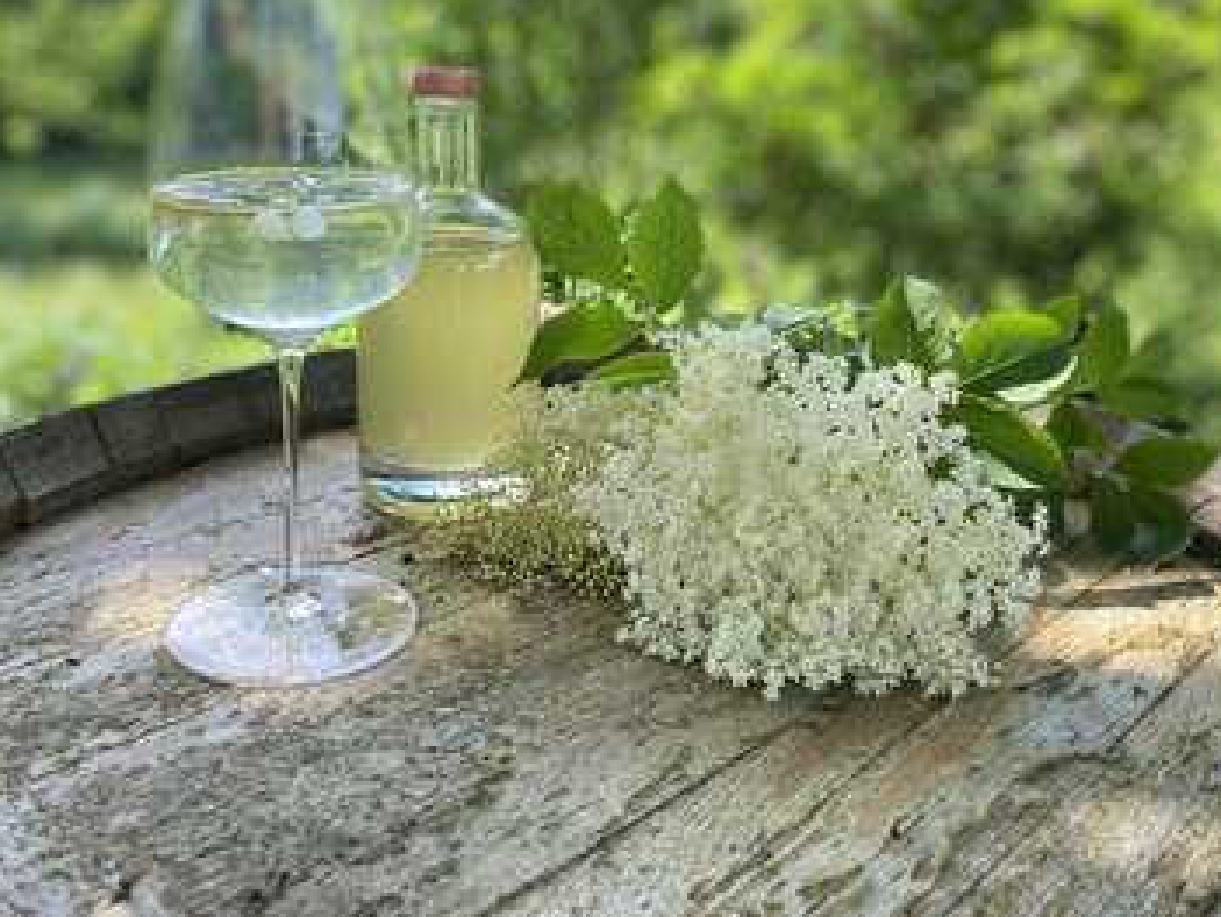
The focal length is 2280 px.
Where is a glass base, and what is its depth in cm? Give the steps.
Position in the image: (291, 625)
Opposite edges: (169, 639), (416, 615)
Span in pixels = sqrt((416 - 169)^2 + (639 - 615)^2) = 248 px
Actual span ≈ 8.8 cm
Depth = focal length * actual span / span in pixels = 2280 * 8.8 / 248 = 80.9 cm
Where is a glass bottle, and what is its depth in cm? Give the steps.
Position in the image: (448, 322)
Opposite edges: (427, 514), (472, 71)
Span in pixels = sqrt((472 - 427)^2 + (514 - 71)^2) = 445 px
Actual span ≈ 17.6 cm
Depth = focal length * actual span / span in pixels = 2280 * 17.6 / 445 = 90.2 cm
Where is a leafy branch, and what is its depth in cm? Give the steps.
Position in the image: (995, 360)
Opposite edges: (535, 242), (1212, 458)
Span in pixels = sqrt((1212 - 535)^2 + (458 - 242)^2) = 711 px
Actual span ≈ 27.3 cm
Depth = focal length * actual span / span in pixels = 2280 * 27.3 / 711 = 87.5 cm
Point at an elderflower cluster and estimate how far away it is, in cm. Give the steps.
Position in the image: (776, 521)
Opposite edges: (511, 458), (1034, 570)
Span in pixels = sqrt((1034 - 511)^2 + (570 - 458)^2) = 535 px
Actual span ≈ 18.5 cm
Depth = focal length * actual span / span in pixels = 2280 * 18.5 / 535 = 78.8 cm
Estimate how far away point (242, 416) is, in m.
0.99
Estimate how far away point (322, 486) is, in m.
0.95
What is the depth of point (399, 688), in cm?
76.7
